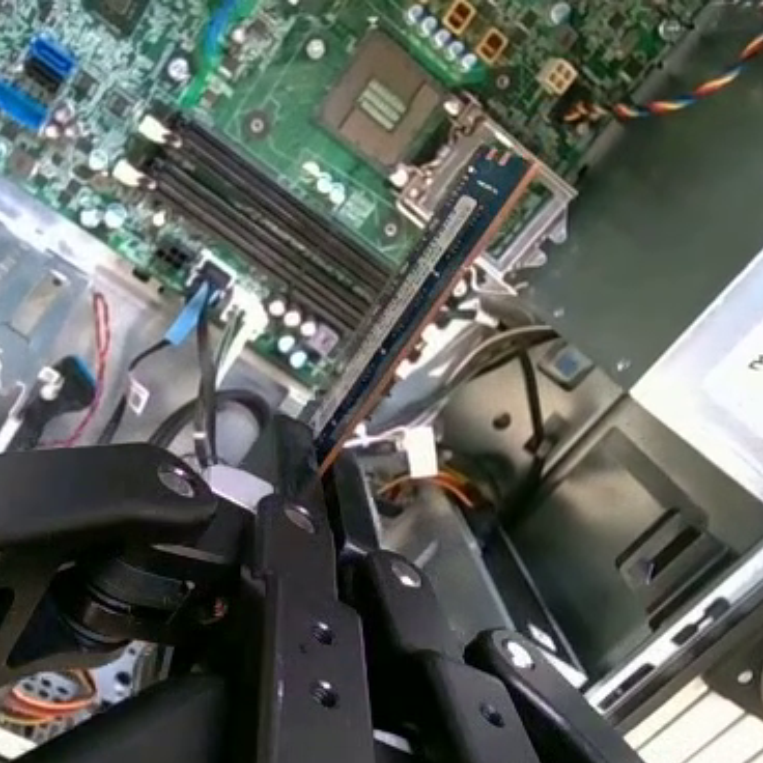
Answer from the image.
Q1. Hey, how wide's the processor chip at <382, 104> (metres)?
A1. 0.042

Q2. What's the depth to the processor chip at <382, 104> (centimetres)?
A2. 34.9

